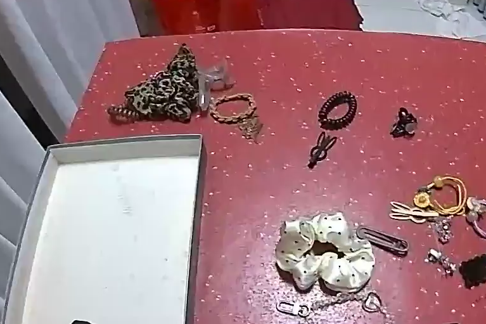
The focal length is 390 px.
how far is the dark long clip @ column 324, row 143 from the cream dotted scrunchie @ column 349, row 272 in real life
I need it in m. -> approximately 0.170 m
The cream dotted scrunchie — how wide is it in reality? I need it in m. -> approximately 0.066 m
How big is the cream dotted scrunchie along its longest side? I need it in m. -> approximately 0.097 m
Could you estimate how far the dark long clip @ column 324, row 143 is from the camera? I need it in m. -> approximately 0.463 m
